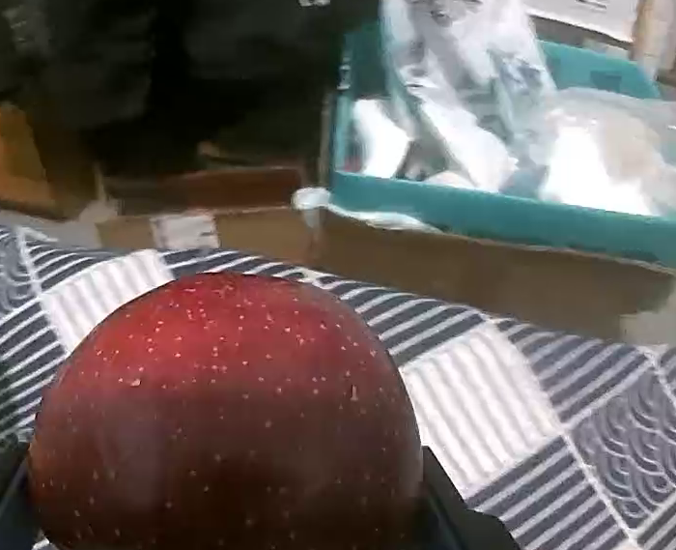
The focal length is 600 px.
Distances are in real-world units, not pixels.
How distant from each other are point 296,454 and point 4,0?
63.8 centimetres

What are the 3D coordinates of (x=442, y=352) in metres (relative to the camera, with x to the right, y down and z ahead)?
(0.057, 0.041, 0.319)

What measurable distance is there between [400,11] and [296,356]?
45.0 centimetres

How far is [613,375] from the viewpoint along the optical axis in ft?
1.019

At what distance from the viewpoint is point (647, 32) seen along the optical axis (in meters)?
0.623

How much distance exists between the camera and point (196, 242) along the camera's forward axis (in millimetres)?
715

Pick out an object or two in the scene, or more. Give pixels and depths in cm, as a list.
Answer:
- big dark red apple (224, 431): 7.7 cm

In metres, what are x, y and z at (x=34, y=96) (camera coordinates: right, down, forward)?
(-0.417, -0.260, 0.736)

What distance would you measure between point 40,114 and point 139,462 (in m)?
0.828

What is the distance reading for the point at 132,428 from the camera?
7.7 cm

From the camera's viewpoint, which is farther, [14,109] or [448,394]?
[14,109]

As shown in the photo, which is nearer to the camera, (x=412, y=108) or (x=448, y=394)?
(x=448, y=394)

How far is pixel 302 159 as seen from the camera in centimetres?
78.1

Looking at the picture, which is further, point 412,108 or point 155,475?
point 412,108

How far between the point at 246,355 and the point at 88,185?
92.5 centimetres

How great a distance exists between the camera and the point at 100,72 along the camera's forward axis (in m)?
0.524

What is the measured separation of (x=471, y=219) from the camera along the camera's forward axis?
0.471 m

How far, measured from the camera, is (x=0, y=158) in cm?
80.5
